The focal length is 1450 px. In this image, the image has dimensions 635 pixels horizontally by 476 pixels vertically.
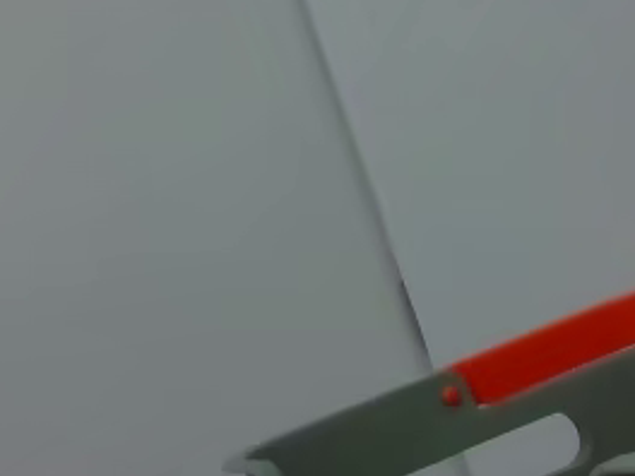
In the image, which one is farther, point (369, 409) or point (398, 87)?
point (398, 87)

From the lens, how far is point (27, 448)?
846mm

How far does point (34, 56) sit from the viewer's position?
874 mm

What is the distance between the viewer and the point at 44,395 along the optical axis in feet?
2.800

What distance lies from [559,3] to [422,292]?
0.246m

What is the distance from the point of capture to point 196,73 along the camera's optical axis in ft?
2.996

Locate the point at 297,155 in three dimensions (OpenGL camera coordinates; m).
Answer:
(-0.013, 0.053, -0.934)

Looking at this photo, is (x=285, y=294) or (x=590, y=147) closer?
(x=590, y=147)

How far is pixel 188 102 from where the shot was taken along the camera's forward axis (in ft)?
2.984

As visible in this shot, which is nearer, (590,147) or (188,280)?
(590,147)

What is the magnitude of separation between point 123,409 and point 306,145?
207 mm

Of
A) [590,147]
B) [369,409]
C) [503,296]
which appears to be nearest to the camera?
[369,409]

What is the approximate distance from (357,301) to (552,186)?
0.613 ft

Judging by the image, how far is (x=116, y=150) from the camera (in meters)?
0.888

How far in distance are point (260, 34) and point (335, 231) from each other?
0.446 ft

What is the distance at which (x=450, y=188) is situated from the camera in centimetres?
87.7

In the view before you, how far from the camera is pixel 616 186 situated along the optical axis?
2.475ft

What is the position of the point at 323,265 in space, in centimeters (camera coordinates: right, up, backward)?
(0.4, -1.8, -93.1)

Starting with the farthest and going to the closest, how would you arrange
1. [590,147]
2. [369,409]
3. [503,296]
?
[503,296] → [590,147] → [369,409]

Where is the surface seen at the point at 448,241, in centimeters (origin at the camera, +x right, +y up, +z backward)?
(8.0, -0.2, -89.3)

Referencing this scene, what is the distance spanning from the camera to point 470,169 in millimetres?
855

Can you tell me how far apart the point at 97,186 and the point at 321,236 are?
0.150 m

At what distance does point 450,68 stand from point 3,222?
278 millimetres
